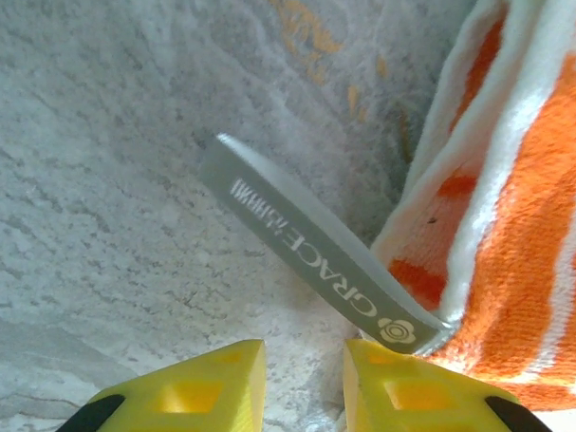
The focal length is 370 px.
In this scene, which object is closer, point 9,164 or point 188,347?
point 9,164

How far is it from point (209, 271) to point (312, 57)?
0.179 feet

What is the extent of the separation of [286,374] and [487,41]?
0.10 meters

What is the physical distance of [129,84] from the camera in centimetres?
7.3

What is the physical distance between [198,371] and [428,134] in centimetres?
7.2

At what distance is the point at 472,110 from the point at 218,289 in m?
0.07

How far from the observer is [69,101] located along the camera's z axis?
0.07 meters

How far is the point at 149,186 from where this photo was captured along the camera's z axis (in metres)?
0.08

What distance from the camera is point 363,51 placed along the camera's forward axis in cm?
8.0

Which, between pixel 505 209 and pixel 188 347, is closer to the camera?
pixel 505 209

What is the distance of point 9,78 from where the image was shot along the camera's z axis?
0.07 metres

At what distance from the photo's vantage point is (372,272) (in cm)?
7.3

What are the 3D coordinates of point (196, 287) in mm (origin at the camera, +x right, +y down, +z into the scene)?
(-23, 18, 93)

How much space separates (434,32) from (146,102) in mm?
63

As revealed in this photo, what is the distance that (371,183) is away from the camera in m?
0.09

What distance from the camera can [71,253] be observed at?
0.08 m

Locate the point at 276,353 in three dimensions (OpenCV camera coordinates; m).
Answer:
(-0.003, 0.040, 0.107)

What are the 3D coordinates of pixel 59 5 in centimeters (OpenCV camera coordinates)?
(-4.0, -3.7, 6.6)

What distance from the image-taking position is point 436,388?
0.07 meters
